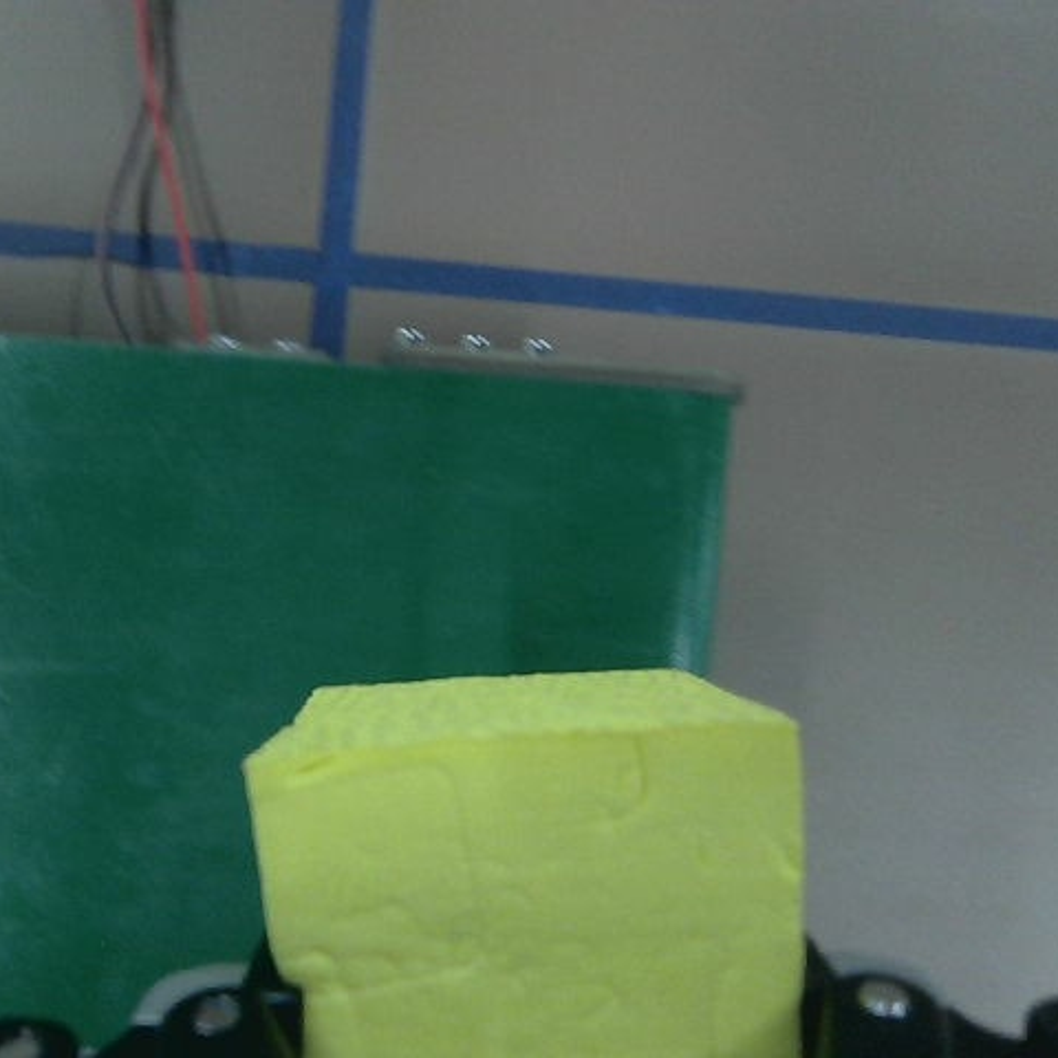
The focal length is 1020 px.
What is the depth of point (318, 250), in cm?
28.8
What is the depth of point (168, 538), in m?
0.22
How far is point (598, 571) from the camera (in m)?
0.22
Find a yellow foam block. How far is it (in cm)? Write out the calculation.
Pixel: (516, 865)
Endpoints: (261, 864), (801, 864)
Apparent size = 801 − 261 = 540 px
Actual size ≈ 6.3 cm
Depth = focal length × actual size ÷ apparent size = 1020 × 6.3 ÷ 540 = 11.9 cm
